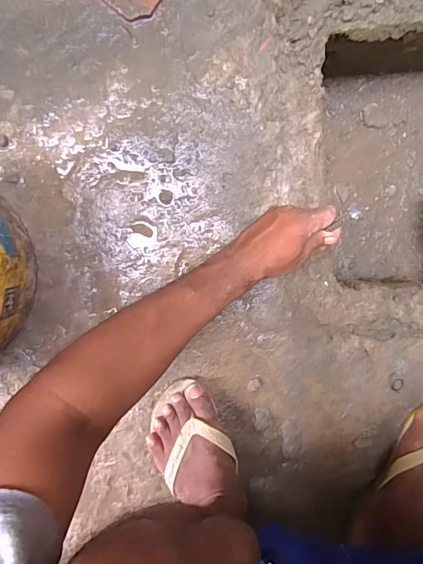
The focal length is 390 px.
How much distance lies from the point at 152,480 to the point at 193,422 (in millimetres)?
121

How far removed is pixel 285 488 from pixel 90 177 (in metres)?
0.527

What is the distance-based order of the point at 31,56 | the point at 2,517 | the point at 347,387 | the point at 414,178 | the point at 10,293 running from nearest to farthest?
the point at 2,517
the point at 10,293
the point at 31,56
the point at 347,387
the point at 414,178

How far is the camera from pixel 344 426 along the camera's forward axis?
583 millimetres

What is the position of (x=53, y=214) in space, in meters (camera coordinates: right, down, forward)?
(-0.211, -0.090, 0.528)

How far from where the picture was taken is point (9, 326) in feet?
1.572

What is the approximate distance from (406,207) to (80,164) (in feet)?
2.071

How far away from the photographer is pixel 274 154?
1.739 feet

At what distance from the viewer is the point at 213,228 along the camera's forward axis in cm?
54.1

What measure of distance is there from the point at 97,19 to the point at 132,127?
0.142 m

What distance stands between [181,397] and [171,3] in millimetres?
526

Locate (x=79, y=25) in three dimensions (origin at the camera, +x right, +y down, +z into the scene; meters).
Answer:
(-0.171, -0.333, 0.501)

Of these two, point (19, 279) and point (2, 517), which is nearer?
point (2, 517)

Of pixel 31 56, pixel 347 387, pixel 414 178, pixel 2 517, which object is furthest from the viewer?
pixel 414 178

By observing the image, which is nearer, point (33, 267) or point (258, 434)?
point (33, 267)

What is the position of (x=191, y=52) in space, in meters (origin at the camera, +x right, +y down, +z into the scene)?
(-0.026, -0.307, 0.510)

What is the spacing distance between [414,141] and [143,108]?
0.565 meters

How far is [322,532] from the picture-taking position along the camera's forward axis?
23.12 inches

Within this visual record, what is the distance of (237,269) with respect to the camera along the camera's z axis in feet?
1.366

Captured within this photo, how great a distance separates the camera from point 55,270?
1.759ft

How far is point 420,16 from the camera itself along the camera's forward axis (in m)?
0.543

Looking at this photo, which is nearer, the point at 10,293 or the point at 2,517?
the point at 2,517

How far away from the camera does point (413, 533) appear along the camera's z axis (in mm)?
557
